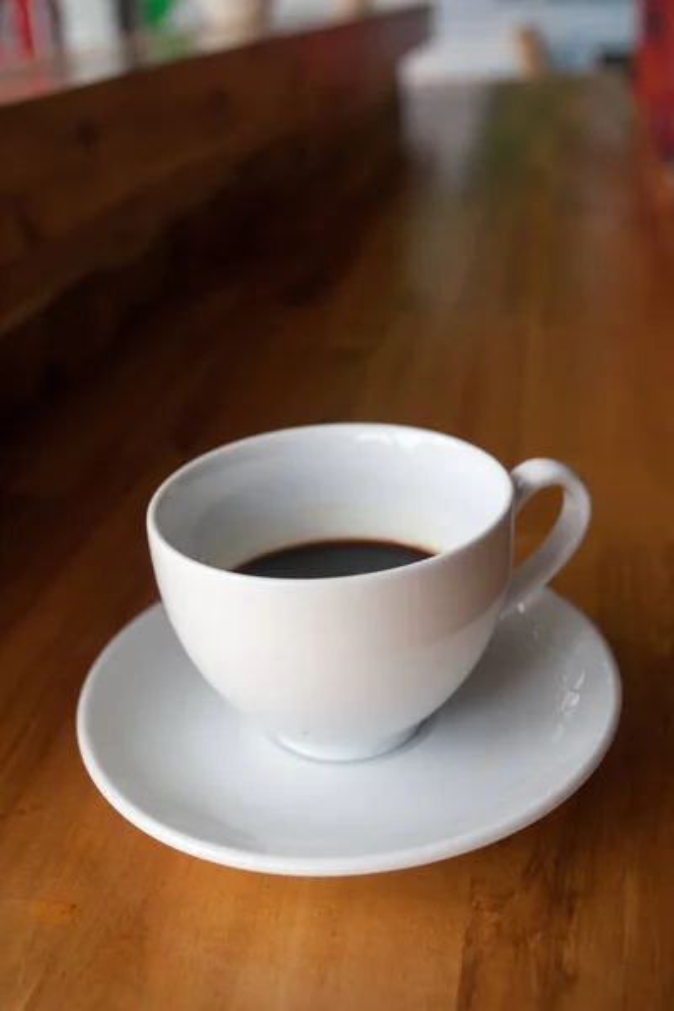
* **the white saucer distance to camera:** 0.456 meters
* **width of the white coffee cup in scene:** 0.086 meters
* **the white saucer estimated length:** 0.137 meters
